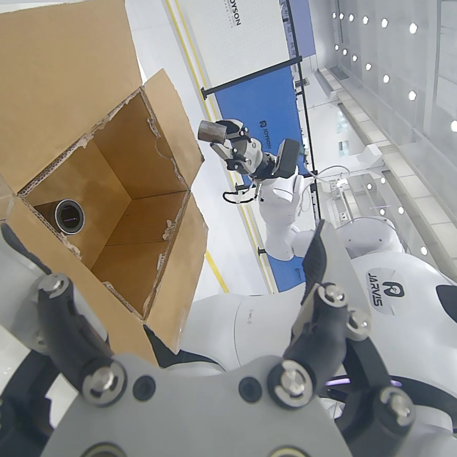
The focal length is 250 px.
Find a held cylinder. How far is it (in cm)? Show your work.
Pixel: (212, 130)
Endpoints: (197, 129), (225, 135)
Apparent span = sqrt((225 - 197)^2 + (135 - 129)^2) = 29 px
Real span ≈ 5.7 cm
Depth = focal length * real span / apparent span = 250 * 5.7 / 29 = 49.1 cm
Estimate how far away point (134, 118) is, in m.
0.451
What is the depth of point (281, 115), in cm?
283.4
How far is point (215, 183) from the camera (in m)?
3.167
